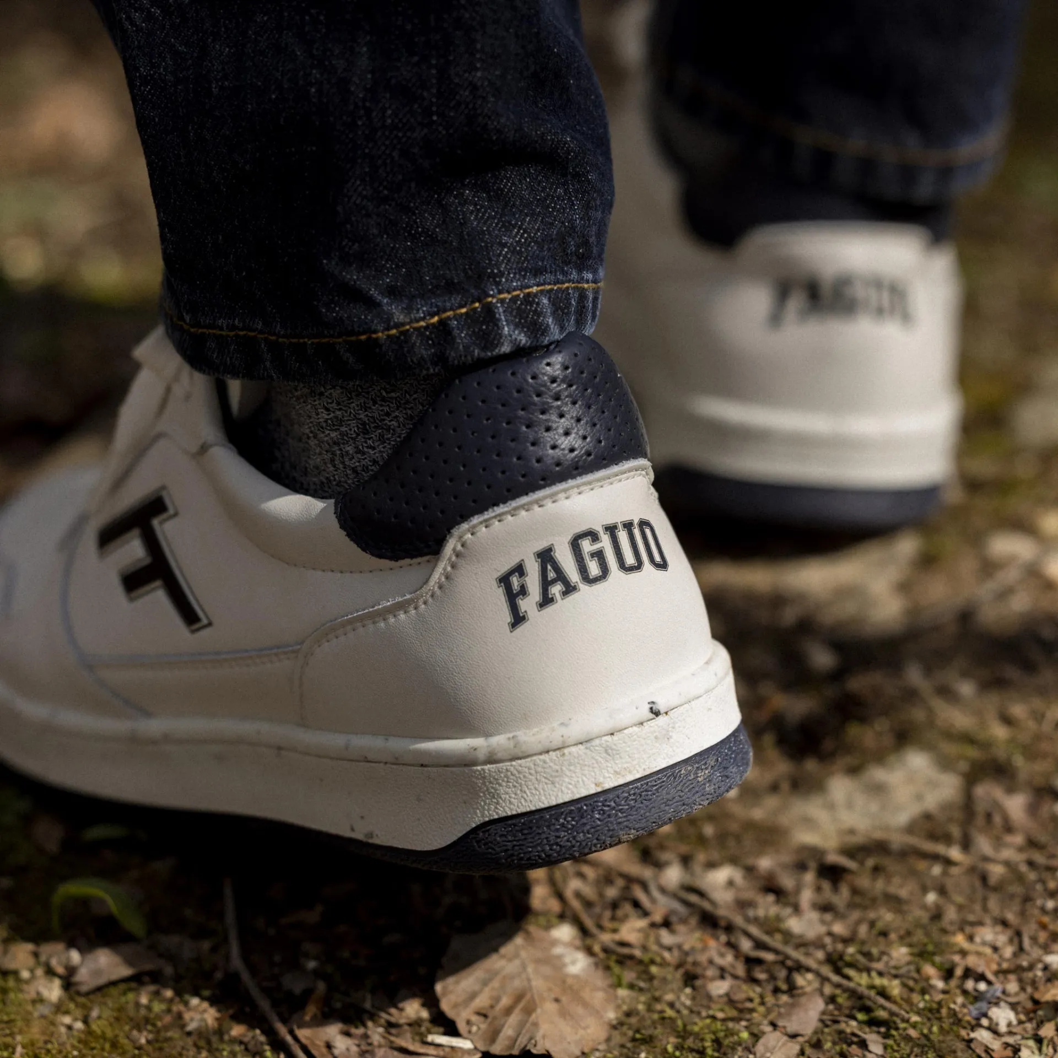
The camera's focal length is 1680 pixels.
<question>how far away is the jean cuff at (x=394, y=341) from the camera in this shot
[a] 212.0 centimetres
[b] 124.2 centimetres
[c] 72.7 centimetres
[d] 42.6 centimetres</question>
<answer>[d]</answer>
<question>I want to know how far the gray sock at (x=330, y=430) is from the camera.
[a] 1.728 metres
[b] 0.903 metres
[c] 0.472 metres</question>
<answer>[c]</answer>
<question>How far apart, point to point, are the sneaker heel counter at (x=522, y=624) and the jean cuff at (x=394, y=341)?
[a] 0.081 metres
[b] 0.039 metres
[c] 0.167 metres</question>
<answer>[a]</answer>
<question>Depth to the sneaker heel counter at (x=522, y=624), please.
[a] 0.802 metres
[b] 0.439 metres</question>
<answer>[b]</answer>
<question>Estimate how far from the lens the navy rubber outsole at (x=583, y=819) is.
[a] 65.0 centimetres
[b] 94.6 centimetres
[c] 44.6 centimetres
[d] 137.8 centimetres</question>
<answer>[c]</answer>
